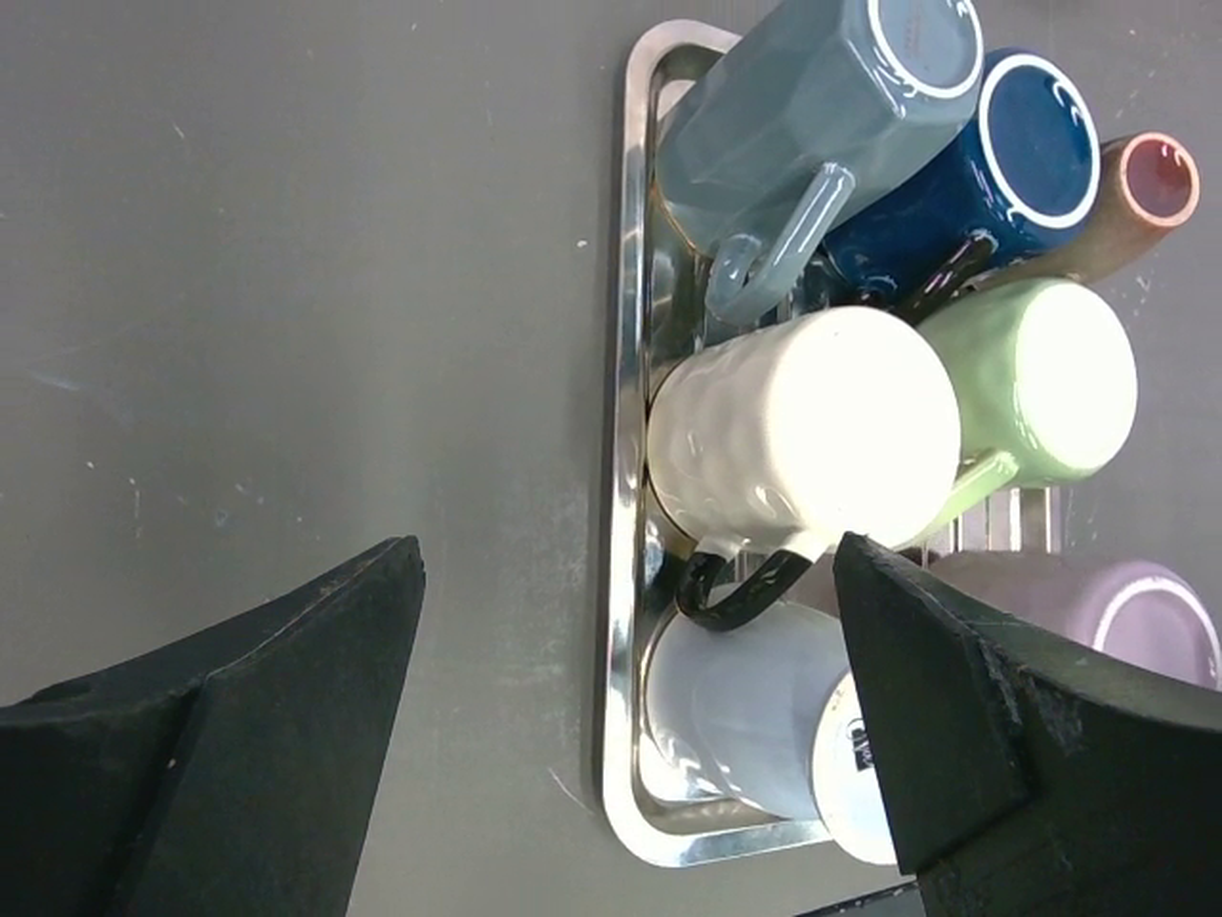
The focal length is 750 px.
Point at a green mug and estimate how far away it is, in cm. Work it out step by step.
Location: (1037, 354)
Edges: (976, 292), (1045, 486)
Apparent span = √((1045 − 976)² + (486 − 292)²) = 206 px
Actual span ≈ 8.0 cm
Depth = focal length × actual span / apparent span = 750 × 8.0 / 206 = 29.1 cm
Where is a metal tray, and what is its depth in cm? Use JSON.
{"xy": [669, 820], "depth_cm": 29.3}
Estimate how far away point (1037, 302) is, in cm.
27.7
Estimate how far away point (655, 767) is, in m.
0.296
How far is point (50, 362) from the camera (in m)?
0.225
